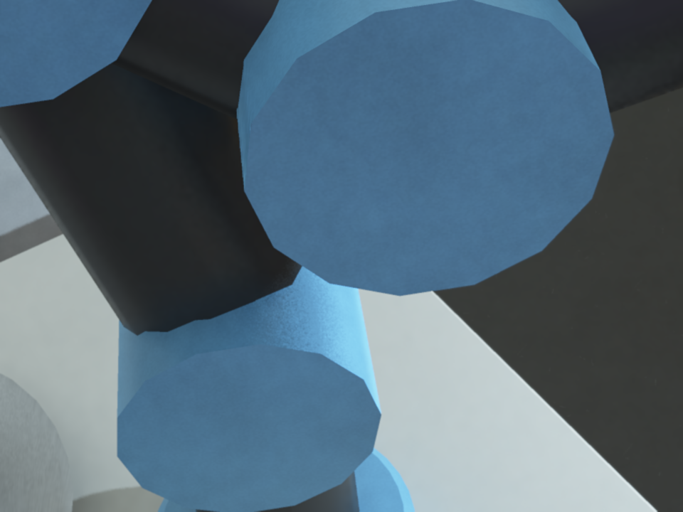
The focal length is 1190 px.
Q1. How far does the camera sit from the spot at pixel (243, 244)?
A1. It's 12.3 inches away.

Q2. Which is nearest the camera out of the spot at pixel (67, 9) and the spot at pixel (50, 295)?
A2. The nearer one is the spot at pixel (67, 9).

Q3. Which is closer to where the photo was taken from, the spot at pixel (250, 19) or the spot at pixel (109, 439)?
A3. Looks like the spot at pixel (250, 19).

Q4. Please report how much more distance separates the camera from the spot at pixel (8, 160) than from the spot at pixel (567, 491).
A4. That's about 7.1 inches.

